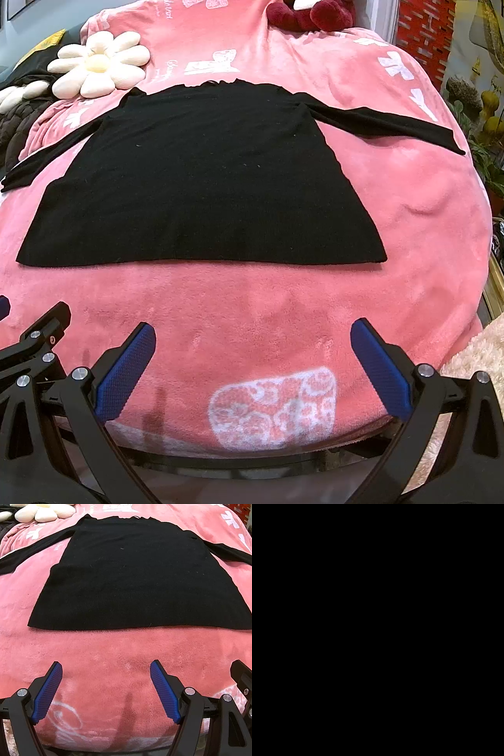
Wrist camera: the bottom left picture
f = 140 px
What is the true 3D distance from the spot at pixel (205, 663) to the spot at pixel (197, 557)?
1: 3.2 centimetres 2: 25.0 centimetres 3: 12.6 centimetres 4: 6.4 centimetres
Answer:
2: 25.0 centimetres
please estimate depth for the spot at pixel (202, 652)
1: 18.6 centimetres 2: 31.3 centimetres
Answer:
1: 18.6 centimetres
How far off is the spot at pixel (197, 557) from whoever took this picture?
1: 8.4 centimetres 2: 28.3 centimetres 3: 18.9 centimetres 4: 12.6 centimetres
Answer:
2: 28.3 centimetres
